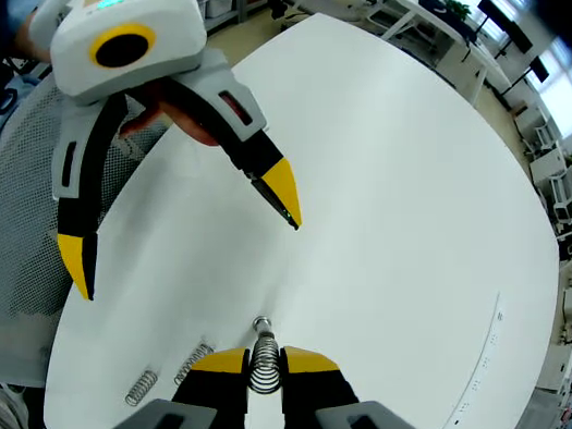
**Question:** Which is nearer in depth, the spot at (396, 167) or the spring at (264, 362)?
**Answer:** the spring at (264, 362)

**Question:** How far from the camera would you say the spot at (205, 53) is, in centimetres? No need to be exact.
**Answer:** around 11cm

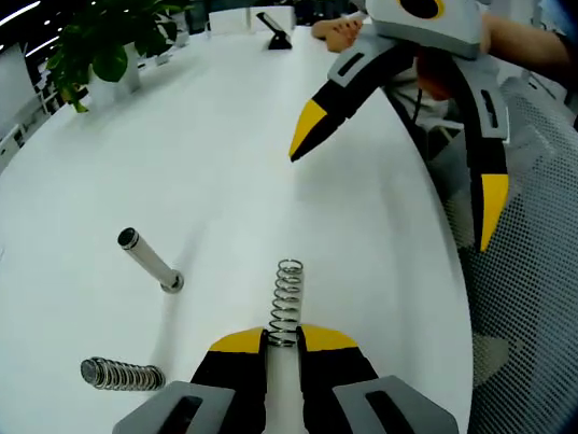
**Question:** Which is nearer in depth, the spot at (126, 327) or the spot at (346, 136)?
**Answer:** the spot at (126, 327)

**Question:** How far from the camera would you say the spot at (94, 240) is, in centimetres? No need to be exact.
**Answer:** around 15cm

